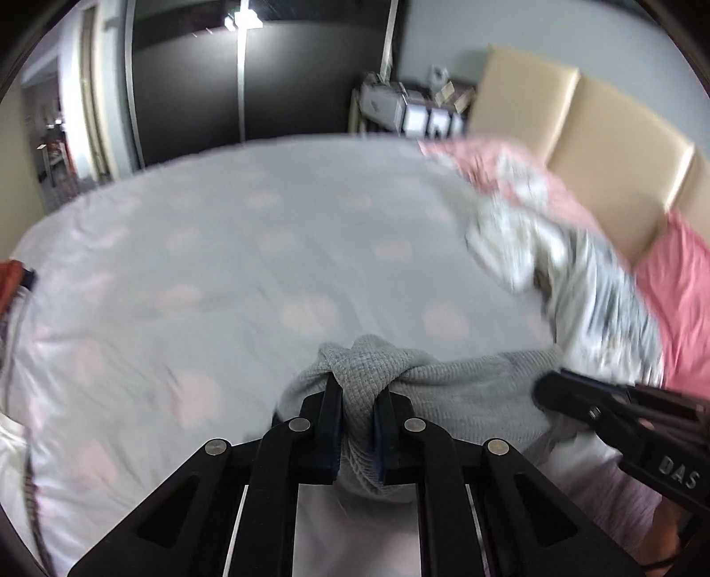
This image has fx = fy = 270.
Question: Compute the depth of point (137, 247) in camera coordinates. (Unit: centimetres)
Answer: 36.7

Question: Does point (282, 528) lie farther from the camera than point (273, 267)?
Answer: No

Question: Give me the depth of point (184, 97). (Unit: centimetres)
Answer: 90.1

Question: Let me know the depth of point (370, 114). (Unit: centimetres)
Answer: 104.7

Question: Is the distance from the camera to point (222, 320) greater than the distance to point (208, 506)?
Answer: Yes

Question: Point (184, 97) from point (222, 320), distance, in centimetres?
Answer: 143.2

Question: How far apart, point to point, are point (282, 528) and point (208, 506), in centimetres?
Answer: 1.8

